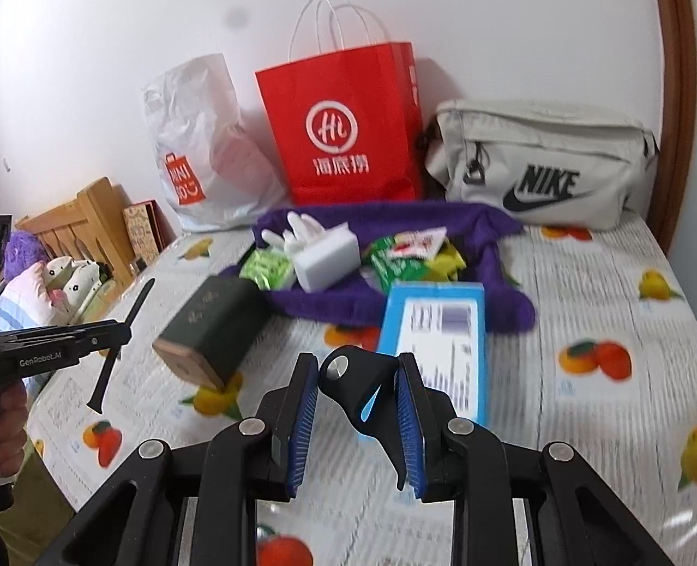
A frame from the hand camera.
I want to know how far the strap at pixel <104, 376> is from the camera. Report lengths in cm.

21.5 centimeters

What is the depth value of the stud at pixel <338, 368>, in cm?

11.7 centimeters

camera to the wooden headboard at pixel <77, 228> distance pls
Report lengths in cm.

99.6 centimeters

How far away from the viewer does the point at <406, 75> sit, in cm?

43.3 centimeters

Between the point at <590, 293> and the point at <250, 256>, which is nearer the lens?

the point at <590, 293>

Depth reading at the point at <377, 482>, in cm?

23.0 centimeters

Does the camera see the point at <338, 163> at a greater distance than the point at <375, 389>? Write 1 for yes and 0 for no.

1

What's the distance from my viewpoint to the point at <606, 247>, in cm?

37.7 centimeters

